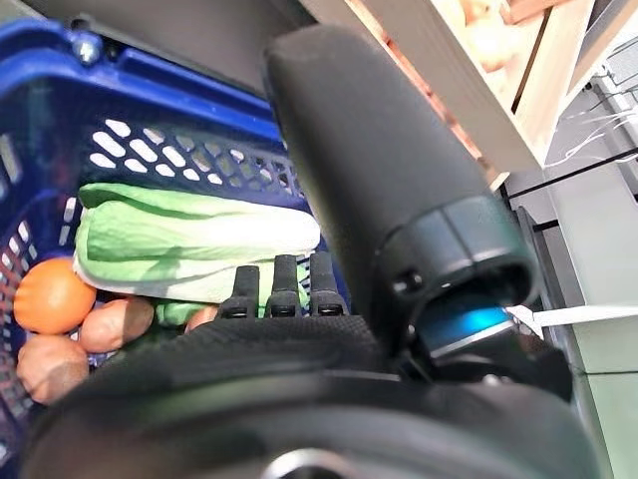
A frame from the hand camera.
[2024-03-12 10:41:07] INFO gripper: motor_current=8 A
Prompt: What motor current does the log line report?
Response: The log line reports a motor current of 8 A.

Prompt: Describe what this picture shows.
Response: A black robotic hand reaches over a blue shopping basket holding a leafy green and white vegetable, an orange fruit and some reddish-brown produce, with a crate at the upper right.

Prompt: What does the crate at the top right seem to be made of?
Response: Light-coloured wood

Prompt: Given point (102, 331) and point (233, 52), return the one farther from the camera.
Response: Point (233, 52)

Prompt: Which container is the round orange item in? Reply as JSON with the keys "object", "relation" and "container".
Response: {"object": "round orange item", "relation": "in", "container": "blue basket"}

